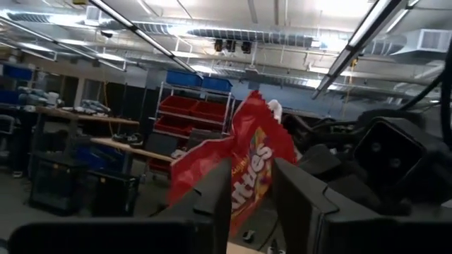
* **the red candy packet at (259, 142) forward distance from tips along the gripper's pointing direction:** 1.9 cm.
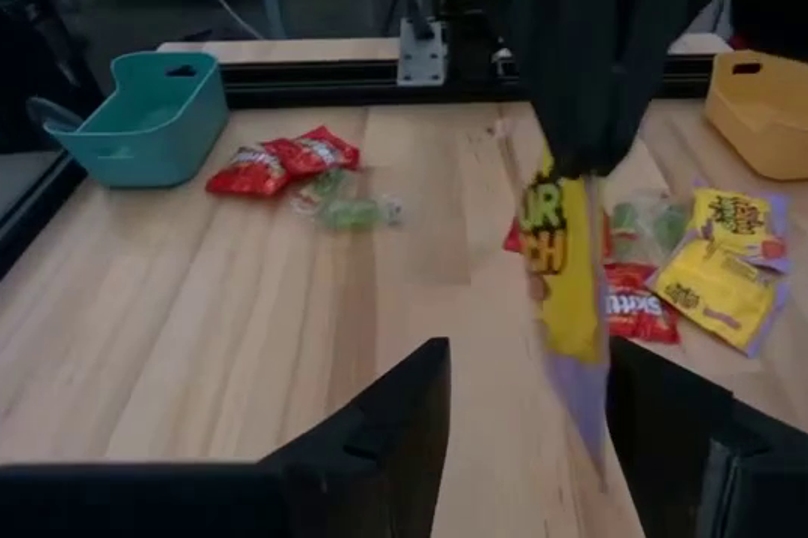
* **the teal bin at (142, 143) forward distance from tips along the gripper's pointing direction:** 30.6 cm.
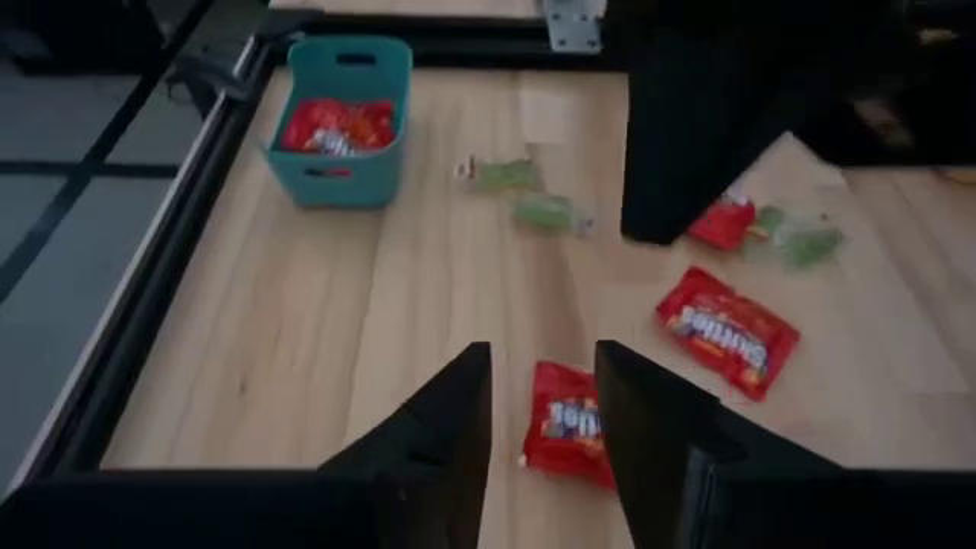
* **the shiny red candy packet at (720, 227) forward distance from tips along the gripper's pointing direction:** 25.8 cm.
